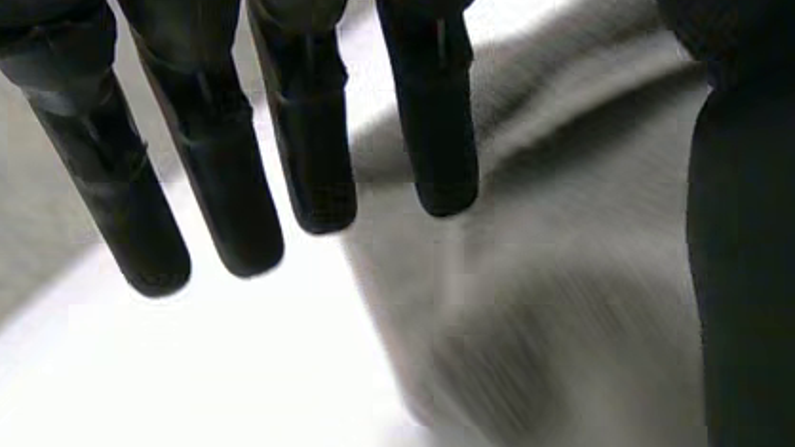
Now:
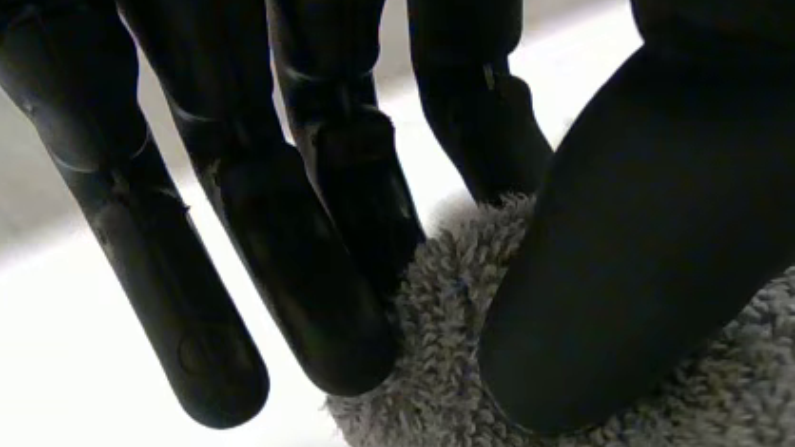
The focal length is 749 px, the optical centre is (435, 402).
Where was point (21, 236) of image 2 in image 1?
[47, 281]
